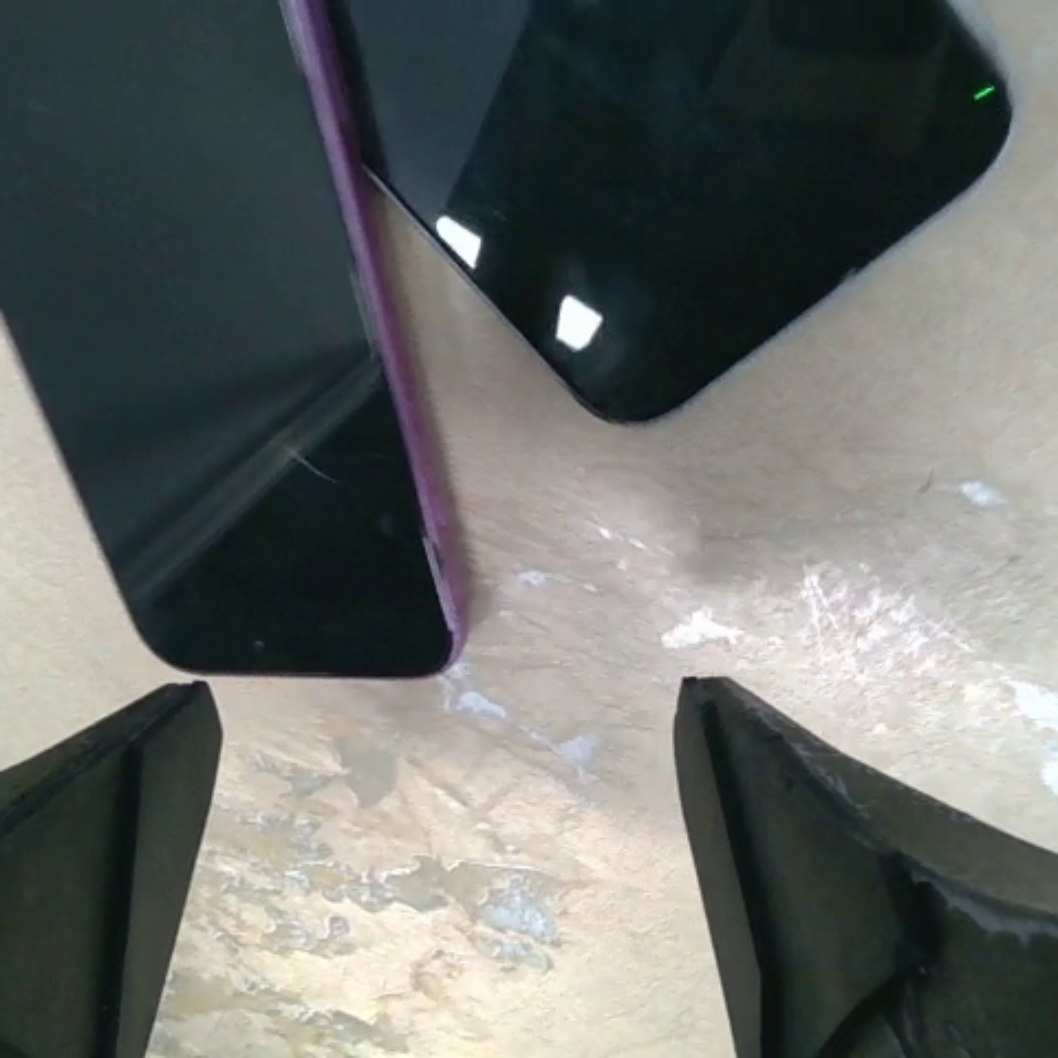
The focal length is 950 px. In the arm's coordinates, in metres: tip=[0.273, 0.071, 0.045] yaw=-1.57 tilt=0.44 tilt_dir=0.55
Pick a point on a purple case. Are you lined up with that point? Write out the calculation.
Purple case: pixel (404, 391)
Where the gripper would land: (500, 596)
Gap right in the picture: about -0.015 m
Gap up in the picture: about 0.041 m
Picture right, in the arm's axes = (cos(yaw), sin(yaw)) = (cos(-1.57), sin(-1.57)) = (0.001, -1.000)
Picture up, in the arm's axes = (-sin(yaw), cos(yaw)) = (1.000, 0.001)
Move = gap right * picture right + gap up * picture up = -0.015 * (0.001, -1.000) + 0.041 * (1.000, 0.001) = (0.041, 0.015) m
Goal = tip + move = (0.273, 0.071) + (0.041, 0.015) = (0.314, 0.086) m
Distance to move = sqrt(0.041^2 + 0.015^2) = 0.044 m
Lined up (within 0.02 m)? 0.044 >= 0.02, so no
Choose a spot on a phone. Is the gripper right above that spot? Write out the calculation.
Phone: pixel (192, 331)
Where the gripper would land: (500, 596)
Gap right in the picture: about -0.049 m
Gap up in the picture: about 0.050 m
Picture right, in the arm's axes = (cos(yaw), sin(yaw)) = (cos(-1.57), sin(-1.57)) = (0.001, -1.000)
Picture up, in the arm's axes = (-sin(yaw), cos(yaw)) = (1.000, 0.001)
Move = gap right * picture right + gap up * picture up = -0.049 * (0.001, -1.000) + 0.050 * (1.000, 0.001) = (0.050, 0.049) m
Goal = tip + move = (0.273, 0.071) + (0.050, 0.049) = (0.323, 0.120) m
Distance to move = sqrt(0.050^2 + 0.049^2) = 0.070 m
Lined up (within 0.02 m)? 0.070 >= 0.02, so no
